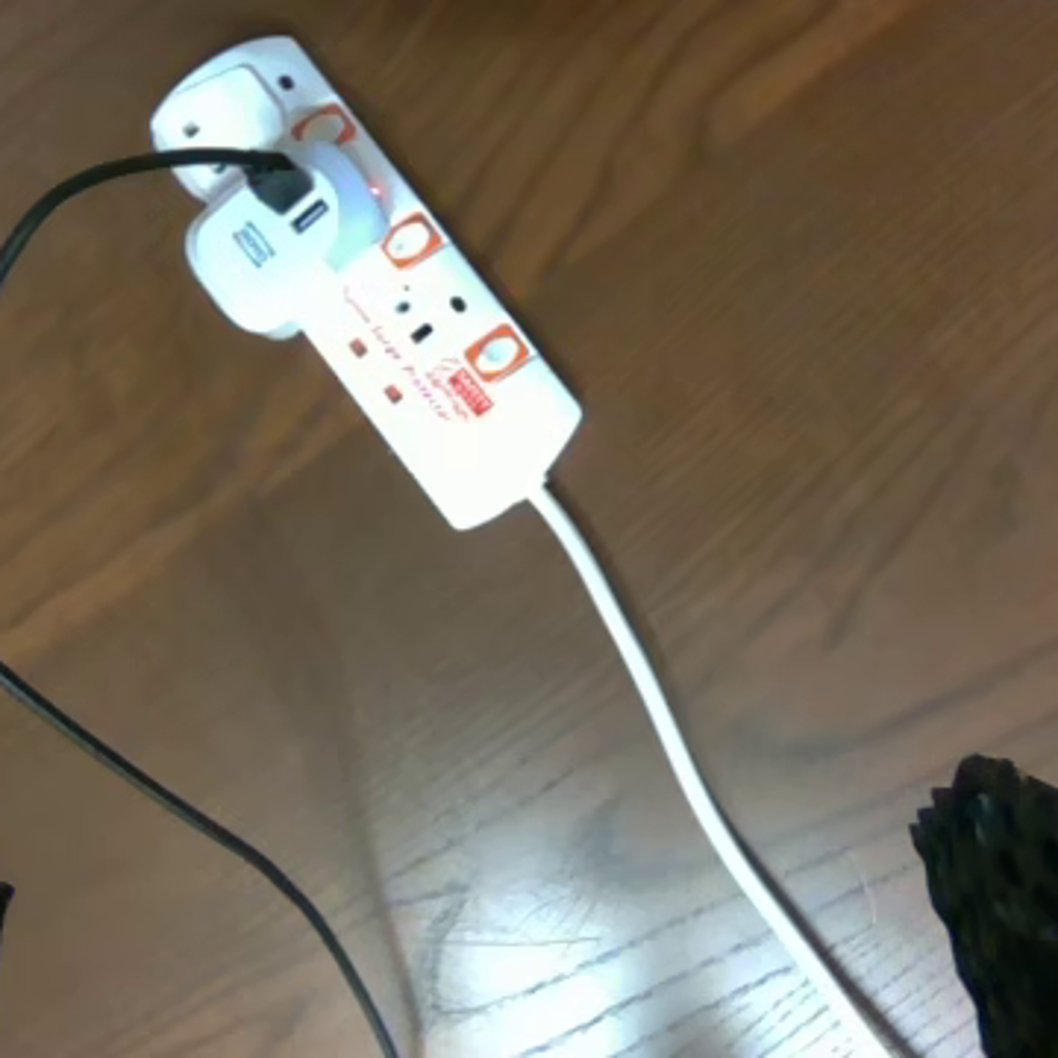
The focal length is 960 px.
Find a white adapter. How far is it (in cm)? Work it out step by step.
Position in the image: (336, 265)
Endpoints: (185, 78), (514, 503)
Size in the image = sqrt((514 - 185)^2 + (503 - 78)^2) = 537 px
Real size: about 20.4 cm
Distance from the camera = focal length * real size / size in the image = 960 * 20.4 / 537 = 36.5 cm
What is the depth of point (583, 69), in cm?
37.0
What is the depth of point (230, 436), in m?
0.39
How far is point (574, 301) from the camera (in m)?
0.37
